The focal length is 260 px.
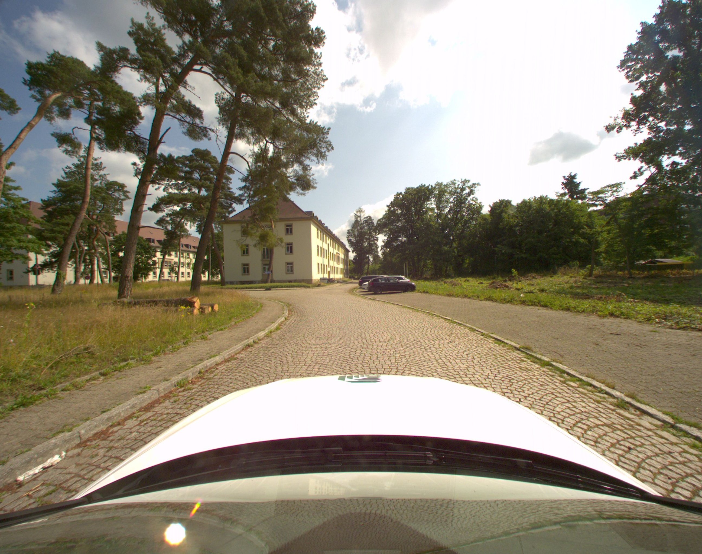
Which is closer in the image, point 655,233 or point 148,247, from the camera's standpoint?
point 655,233

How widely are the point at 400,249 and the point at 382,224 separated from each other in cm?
818

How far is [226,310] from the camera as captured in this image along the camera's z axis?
1010 cm

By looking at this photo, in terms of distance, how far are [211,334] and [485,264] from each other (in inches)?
2876

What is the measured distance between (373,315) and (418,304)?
197 inches

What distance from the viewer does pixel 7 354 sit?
12.3 feet

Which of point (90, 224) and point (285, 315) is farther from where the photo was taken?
point (90, 224)

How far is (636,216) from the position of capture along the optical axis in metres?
34.1

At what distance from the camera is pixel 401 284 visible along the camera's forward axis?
22.6 meters

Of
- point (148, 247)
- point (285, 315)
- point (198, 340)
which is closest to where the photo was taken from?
point (198, 340)

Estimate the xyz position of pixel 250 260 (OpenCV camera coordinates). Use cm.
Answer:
(-1943, -278, 4846)

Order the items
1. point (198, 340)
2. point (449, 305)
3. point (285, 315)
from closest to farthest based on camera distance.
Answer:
1. point (198, 340)
2. point (285, 315)
3. point (449, 305)

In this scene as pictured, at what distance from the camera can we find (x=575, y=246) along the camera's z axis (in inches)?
1986

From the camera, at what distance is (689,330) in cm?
618

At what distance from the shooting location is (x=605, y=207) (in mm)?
35286

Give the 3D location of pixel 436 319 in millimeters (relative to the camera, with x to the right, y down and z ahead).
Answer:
(2813, 1512, 9112)

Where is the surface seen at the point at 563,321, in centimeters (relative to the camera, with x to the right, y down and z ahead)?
(624, 137, 790)

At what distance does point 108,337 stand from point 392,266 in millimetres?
64614

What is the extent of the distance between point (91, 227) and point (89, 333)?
5040cm

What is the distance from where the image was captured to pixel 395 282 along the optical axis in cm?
2258

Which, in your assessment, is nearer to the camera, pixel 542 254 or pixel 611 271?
pixel 611 271

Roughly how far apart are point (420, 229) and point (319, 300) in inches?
1778

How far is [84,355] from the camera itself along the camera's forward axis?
4.43m
